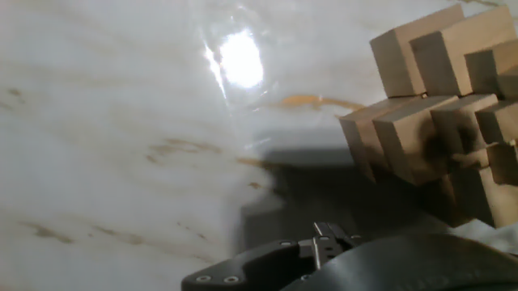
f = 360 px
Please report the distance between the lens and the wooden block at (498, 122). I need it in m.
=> about 0.211 m
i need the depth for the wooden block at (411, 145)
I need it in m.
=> about 0.260 m
